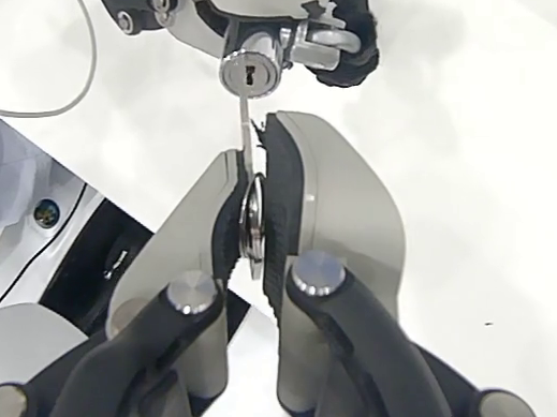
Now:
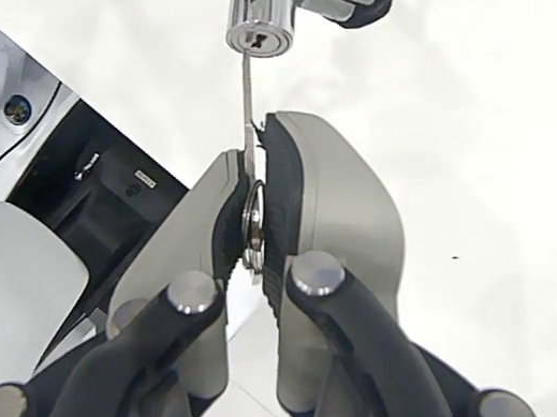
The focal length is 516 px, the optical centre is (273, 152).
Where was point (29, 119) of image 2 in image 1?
[57, 221]
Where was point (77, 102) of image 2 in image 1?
[103, 201]
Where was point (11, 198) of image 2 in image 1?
[42, 301]
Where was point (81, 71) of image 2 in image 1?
[100, 169]
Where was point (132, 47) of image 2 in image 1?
[147, 142]
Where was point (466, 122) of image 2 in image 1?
[475, 183]
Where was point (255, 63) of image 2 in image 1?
hidden
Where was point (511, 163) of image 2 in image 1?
[527, 219]
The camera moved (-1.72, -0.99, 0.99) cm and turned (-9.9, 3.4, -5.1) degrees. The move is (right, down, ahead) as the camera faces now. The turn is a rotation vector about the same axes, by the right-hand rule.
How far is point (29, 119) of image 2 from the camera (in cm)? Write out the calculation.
In image 1: (57, 221)
Lens distortion: small
Corrected for the turn = (57, 221) rotated by (9.9, -3.4, 5.1) degrees = (20, 111)
Parallax in x = 20 − 29 = -9 px, too small to triangulate
Depth ≈ 79.5 cm
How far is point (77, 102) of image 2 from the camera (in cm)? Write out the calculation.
In image 1: (103, 201)
Lens distortion: small
Corrected for the turn = (103, 201) rotated by (9.9, -3.4, 5.1) degrees = (68, 95)
Parallax in x = 68 − 77 = -9 px, too small to triangulate
Depth ≈ 77.7 cm
